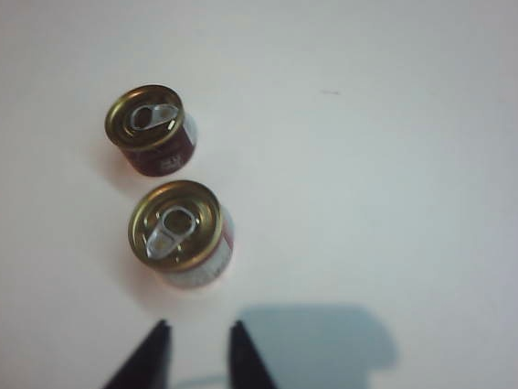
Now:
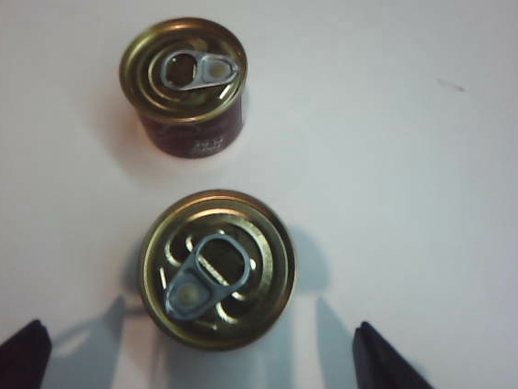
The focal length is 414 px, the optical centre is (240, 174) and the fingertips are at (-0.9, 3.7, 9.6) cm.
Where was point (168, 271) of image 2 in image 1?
[147, 234]
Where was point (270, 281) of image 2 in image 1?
[209, 226]
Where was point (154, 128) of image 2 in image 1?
[133, 158]
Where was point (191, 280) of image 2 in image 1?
[161, 236]
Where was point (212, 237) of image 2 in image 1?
[171, 209]
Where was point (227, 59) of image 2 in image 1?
[170, 105]
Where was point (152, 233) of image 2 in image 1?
[135, 213]
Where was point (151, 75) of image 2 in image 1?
[125, 125]
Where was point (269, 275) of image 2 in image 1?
[208, 223]
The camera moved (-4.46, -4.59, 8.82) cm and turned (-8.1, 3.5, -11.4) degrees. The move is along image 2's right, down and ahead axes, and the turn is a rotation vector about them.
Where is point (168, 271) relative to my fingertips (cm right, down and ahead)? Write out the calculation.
Same point in image 1: (147, 234)
Lens distortion: small
Without the rotation = (147, 234) rotated by (8.1, -3.5, 11.4) degrees = (117, 154)
Shift in y = 154 - 271 = -117 px
Pixels from centre = 154 - 174 = -20 px
Depth = (focal length × move down - pixels from centre × move ahead) / shift = (414 × (-4.59) - (-20) × 8.82) / (-117) = (-1900.26 - (-176.4)) / (-117) = -1723.86 / (-117) = 14.7 cm
Right of the camera = (x - centre x) × depth / focal length = (168 - 240) × 14.7 / 414 = -2.6 cm
Down from the camera = (y - centre y) × depth / focal length = (271 - 174) × 14.7 / 414 = 3.4 cm
Offset = (right, down, depth) - fingertips = (-2.6, 3.4, 14.7) - (-0.9, 3.7, 9.6) = (-1.7, -0.3, 5.1) cm
Would the fingertips close on that exact spot? no
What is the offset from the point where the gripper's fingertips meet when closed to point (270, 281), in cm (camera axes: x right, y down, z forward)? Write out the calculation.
Same point in image 1: (209, 226)
Lens distortion: small
Without the rotation = (209, 226) rotated by (8.1, -3.5, 11.4) degrees = (180, 158)
Shift in y = 158 - 281 = -123 px
Pixels from centre = 158 - 174 = -16 px
Depth = (focal length × move down - pixels from centre × move ahead) / shift = (414 × (-4.59) - (-16) × 8.82) / (-123) = (-1900.26 - (-141.12)) / (-123) = -1759.14 / (-123) = 14.3 cm
Right of the camera = (x - centre x) × depth / focal length = (270 - 240) × 14.3 / 414 = 1.0 cm
Down from the camera = (y - centre y) × depth / focal length = (281 - 174) × 14.3 / 414 = 3.7 cm
Offset = (right, down, depth) - fingertips = (1.0, 3.7, 14.3) - (-0.9, 3.7, 9.6) = (1.9, 0.0, 4.7) cm
Would the fingertips close on that exact spot? no
